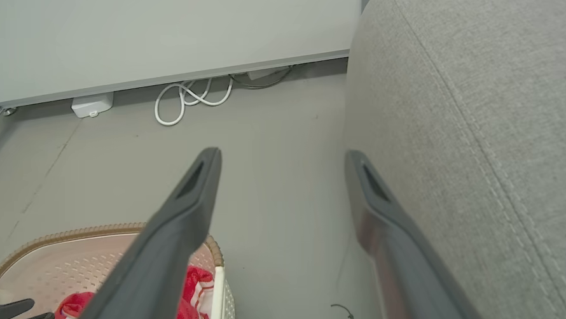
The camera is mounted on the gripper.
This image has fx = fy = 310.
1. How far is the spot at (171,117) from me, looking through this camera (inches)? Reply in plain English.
In camera coordinates, the spot at (171,117) has a depth of 29.6 inches.
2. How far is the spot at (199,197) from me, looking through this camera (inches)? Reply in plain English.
In camera coordinates, the spot at (199,197) has a depth of 3.3 inches.
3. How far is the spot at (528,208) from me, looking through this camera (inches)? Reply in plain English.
In camera coordinates, the spot at (528,208) has a depth of 5.5 inches.
